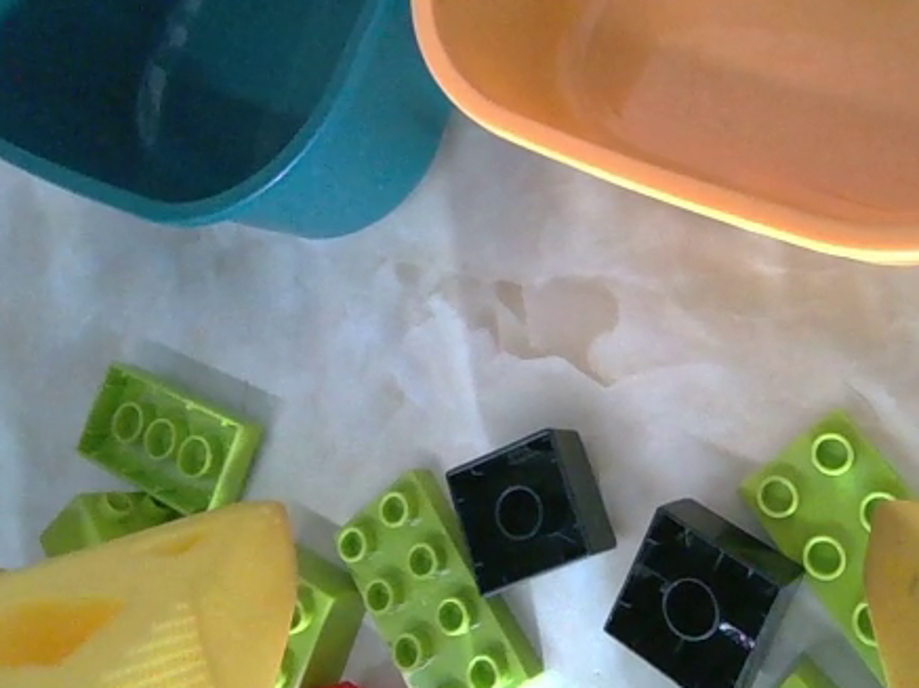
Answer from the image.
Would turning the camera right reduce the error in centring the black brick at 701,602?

yes

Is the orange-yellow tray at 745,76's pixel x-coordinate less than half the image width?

no

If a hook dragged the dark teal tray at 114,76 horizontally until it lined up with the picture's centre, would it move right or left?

right

